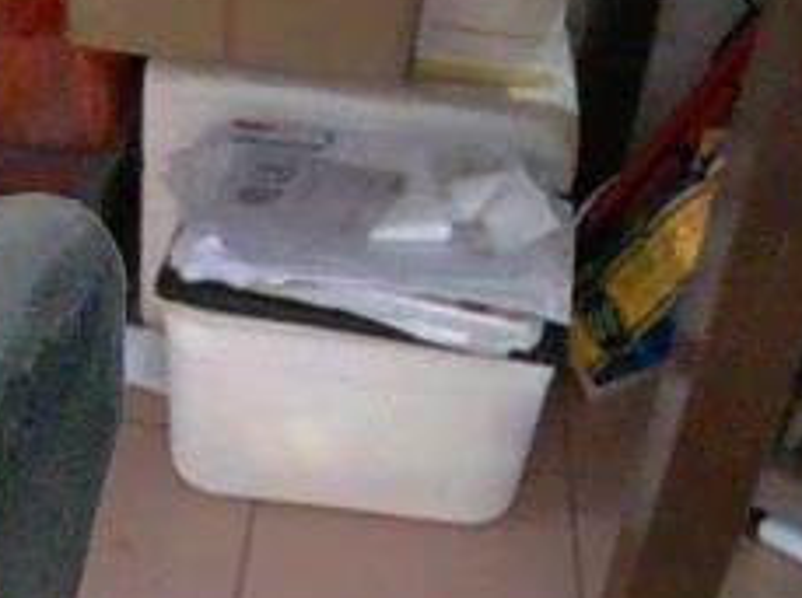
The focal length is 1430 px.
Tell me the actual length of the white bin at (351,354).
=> 29.0 cm
